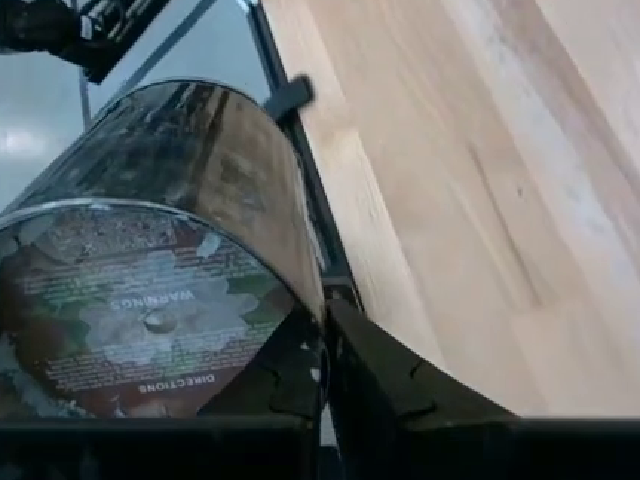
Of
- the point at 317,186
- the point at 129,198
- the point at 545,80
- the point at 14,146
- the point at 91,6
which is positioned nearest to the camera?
the point at 129,198

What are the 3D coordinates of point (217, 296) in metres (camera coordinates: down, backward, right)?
(0.015, -0.122, -0.027)

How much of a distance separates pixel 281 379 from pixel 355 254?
11.99 inches

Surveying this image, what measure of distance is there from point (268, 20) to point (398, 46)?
15.6 cm

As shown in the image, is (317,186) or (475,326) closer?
(475,326)

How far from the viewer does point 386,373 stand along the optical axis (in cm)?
7.0

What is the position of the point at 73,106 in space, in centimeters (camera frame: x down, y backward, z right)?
(-75.1, -255.0, -138.5)

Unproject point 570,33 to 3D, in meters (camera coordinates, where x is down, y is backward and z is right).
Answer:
(-0.123, -0.299, 0.148)

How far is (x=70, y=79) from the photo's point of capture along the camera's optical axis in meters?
2.603

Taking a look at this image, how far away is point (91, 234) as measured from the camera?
0.109m

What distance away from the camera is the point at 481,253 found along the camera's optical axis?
315mm

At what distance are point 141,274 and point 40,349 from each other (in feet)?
0.108

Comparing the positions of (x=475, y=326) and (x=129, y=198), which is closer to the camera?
(x=129, y=198)

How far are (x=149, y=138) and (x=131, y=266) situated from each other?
3.3 cm

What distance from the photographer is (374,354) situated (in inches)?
3.02

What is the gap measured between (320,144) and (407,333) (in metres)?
0.169

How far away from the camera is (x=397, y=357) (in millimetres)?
76

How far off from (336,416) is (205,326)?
0.049 m

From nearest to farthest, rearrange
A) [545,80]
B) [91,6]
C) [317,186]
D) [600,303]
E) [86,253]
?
[86,253] < [600,303] < [545,80] < [317,186] < [91,6]

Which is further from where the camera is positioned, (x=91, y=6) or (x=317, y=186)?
(x=91, y=6)

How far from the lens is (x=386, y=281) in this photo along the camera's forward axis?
35.2 centimetres

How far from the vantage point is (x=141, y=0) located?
1.876 feet

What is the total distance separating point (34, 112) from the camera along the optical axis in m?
2.805
